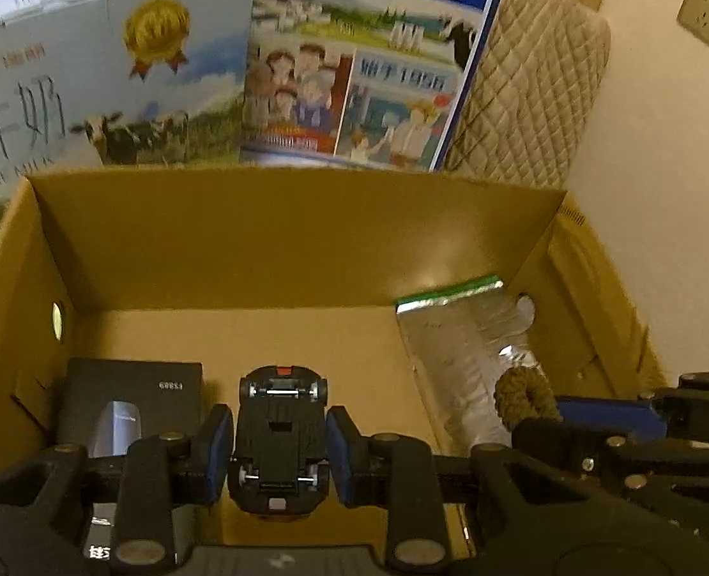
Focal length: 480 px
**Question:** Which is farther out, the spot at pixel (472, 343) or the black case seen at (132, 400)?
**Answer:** Comparing the spot at pixel (472, 343) with the black case seen at (132, 400), the object at greater depth is the spot at pixel (472, 343).

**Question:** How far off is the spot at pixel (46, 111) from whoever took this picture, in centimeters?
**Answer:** The depth of the spot at pixel (46, 111) is 24.0 cm.

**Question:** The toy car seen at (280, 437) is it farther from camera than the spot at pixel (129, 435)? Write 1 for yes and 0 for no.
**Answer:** 0

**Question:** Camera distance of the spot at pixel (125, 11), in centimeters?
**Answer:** The spot at pixel (125, 11) is at a depth of 23.0 cm.

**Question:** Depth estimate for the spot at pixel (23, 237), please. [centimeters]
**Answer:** The estimated depth of the spot at pixel (23, 237) from the camera is 19.3 cm.

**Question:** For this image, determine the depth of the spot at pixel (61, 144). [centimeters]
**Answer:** The spot at pixel (61, 144) appears at a camera distance of 26.5 cm.

